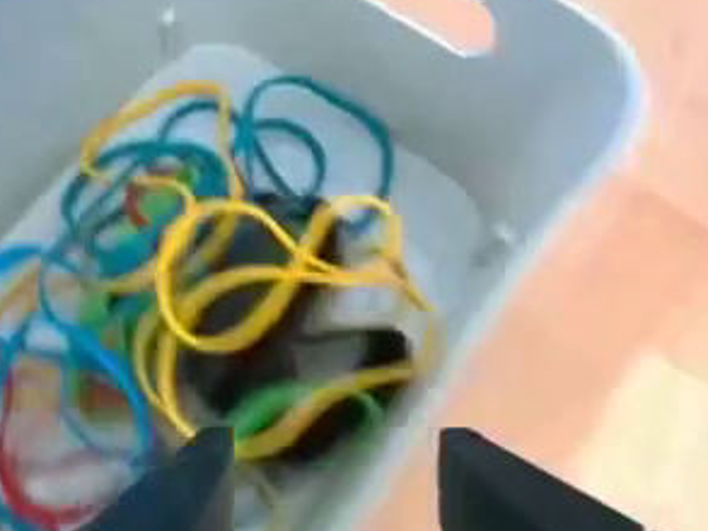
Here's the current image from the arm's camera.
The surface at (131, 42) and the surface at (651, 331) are 0.182 metres apart.
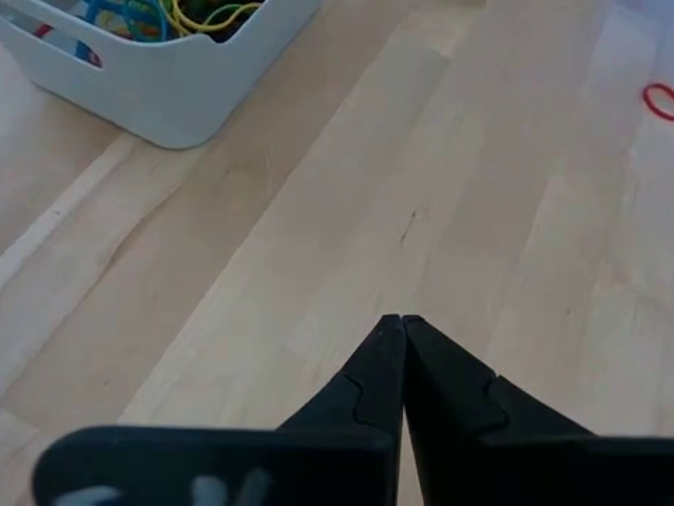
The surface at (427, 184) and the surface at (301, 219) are 0.081 metres apart.
